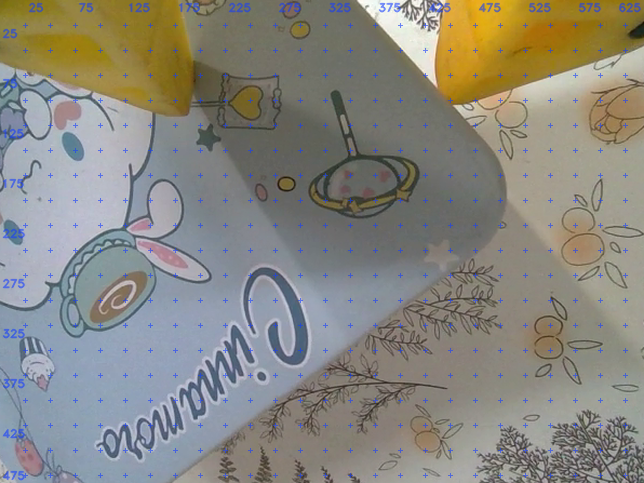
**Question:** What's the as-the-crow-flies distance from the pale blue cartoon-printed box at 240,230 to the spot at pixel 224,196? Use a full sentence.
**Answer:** The estimated distance from the spot at pixel 224,196 to the pale blue cartoon-printed box at 240,230 is 0.9 cm.

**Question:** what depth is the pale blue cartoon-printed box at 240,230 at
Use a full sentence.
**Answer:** The range from the camera to the pale blue cartoon-printed box at 240,230 is 9.7 cm.

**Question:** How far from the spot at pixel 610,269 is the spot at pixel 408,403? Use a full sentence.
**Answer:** As the crow flies, the spot at pixel 408,403 to the spot at pixel 610,269 is 9.0 cm.

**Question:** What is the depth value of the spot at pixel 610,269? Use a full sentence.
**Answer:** In camera coordinates, the spot at pixel 610,269 has a depth of 13.9 cm.

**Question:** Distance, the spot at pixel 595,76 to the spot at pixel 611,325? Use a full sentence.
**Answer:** The actual distance between the spot at pixel 595,76 and the spot at pixel 611,325 is close to 8.2 cm.

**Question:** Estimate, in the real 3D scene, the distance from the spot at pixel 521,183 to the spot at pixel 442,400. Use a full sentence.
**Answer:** The Euclidean distance from the spot at pixel 521,183 to the spot at pixel 442,400 measures 8.9 cm.

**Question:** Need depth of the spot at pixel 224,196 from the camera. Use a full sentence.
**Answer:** The depth of the spot at pixel 224,196 is 9.8 cm.

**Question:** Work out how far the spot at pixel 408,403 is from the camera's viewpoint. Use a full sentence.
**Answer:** The estimated depth of the spot at pixel 408,403 from the camera is 17.1 cm.

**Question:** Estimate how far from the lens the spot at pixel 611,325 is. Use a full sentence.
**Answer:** The spot at pixel 611,325 appears at a camera distance of 14.2 cm.

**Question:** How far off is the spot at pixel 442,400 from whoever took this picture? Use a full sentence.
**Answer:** Along the camera's viewing axis, the spot at pixel 442,400 is 16.6 cm out.

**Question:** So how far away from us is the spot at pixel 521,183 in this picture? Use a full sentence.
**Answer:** Seen from the camera, the spot at pixel 521,183 lies at a depth of 14.3 cm.

